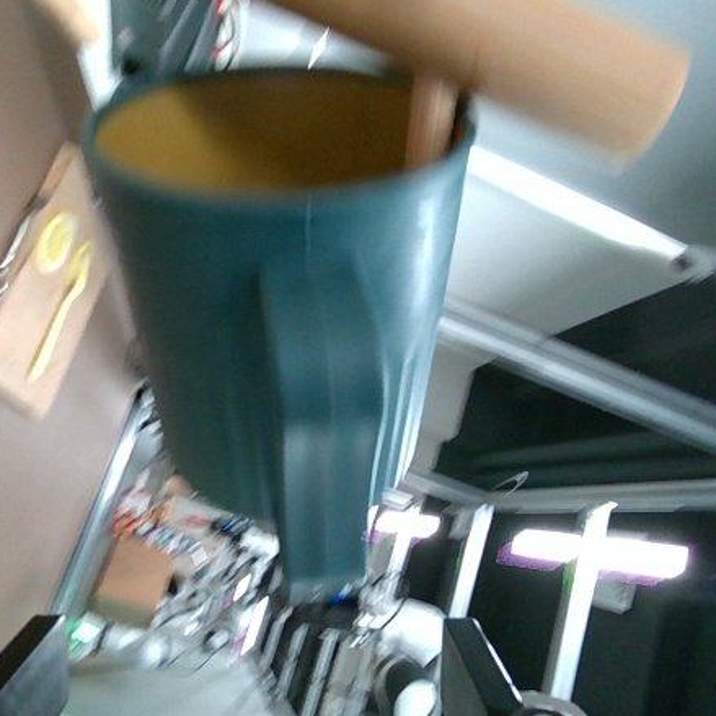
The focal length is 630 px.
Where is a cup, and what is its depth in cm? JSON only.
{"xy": [279, 317], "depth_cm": 12.6}
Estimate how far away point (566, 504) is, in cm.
157.5
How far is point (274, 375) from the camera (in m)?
0.130
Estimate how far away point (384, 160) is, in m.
0.170
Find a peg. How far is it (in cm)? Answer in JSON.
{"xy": [506, 57], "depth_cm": 12.0}
